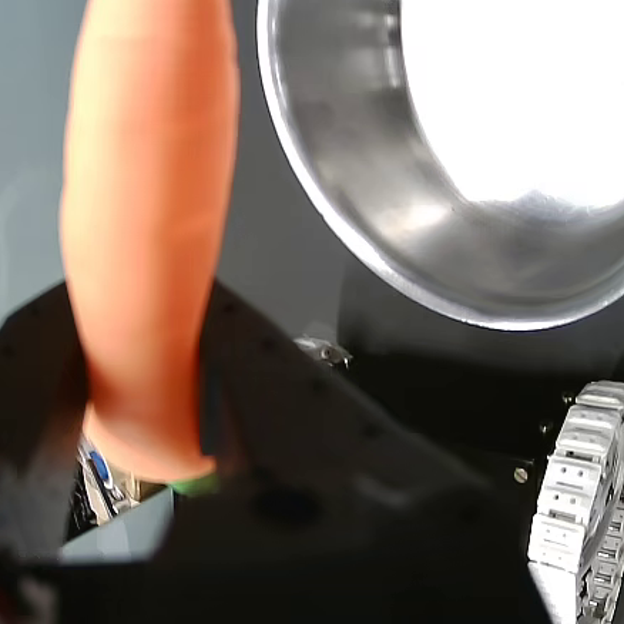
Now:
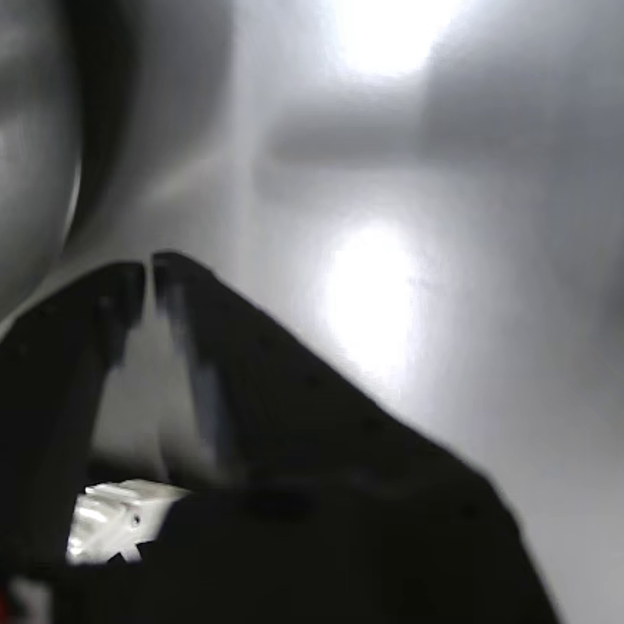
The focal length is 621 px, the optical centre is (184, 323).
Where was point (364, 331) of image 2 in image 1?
out of view
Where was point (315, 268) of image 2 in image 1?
out of view
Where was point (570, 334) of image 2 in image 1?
out of view
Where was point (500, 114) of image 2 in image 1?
out of view
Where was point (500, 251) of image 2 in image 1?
out of view
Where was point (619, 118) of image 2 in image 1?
out of view
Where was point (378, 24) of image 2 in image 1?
out of view
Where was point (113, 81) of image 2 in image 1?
out of view
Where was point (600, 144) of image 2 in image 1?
out of view
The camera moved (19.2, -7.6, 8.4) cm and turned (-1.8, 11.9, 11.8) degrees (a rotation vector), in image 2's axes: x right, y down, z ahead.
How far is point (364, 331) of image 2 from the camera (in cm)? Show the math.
Same point in image 1: out of view, so can't triangulate
Depth ≈ 14.9 cm
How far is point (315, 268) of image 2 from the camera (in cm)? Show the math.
Same point in image 1: out of view, so can't triangulate
Depth ≈ 14.7 cm
